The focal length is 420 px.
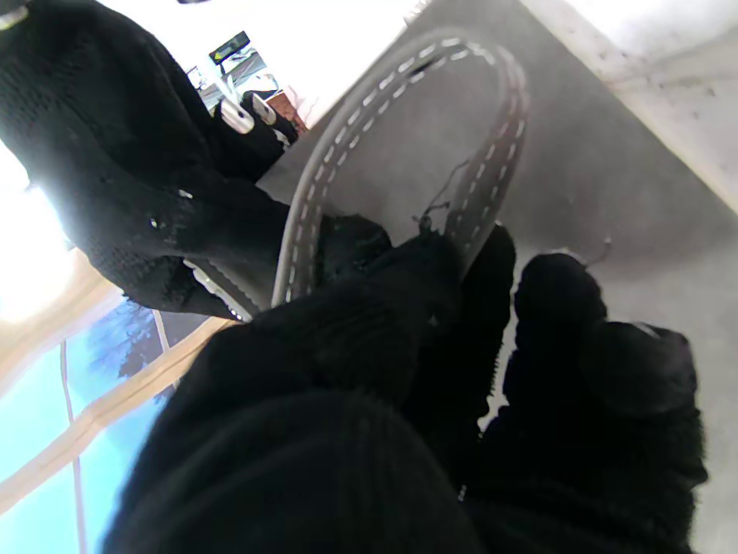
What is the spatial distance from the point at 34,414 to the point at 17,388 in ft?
0.367

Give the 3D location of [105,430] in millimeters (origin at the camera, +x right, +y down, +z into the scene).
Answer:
(-443, 259, 713)

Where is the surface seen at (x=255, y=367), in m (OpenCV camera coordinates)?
(-0.018, 0.014, 0.066)

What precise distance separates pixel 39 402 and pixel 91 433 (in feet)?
0.604

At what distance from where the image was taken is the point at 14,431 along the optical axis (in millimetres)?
792

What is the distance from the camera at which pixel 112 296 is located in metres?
0.922

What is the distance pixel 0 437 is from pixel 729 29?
3.643 feet

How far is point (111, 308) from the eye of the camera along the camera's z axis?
897 millimetres

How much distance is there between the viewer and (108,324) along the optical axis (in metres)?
0.871

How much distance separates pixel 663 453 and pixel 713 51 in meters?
0.131

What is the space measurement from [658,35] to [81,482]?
867mm

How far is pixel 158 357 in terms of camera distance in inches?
30.22

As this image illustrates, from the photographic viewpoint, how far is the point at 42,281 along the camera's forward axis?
1.062 m

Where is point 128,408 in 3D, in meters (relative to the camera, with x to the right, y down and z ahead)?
(-0.409, 0.224, 0.723)

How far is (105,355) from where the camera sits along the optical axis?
82.1cm

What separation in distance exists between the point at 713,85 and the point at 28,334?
1.215 metres

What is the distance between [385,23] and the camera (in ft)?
0.961

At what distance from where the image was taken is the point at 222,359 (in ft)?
0.220
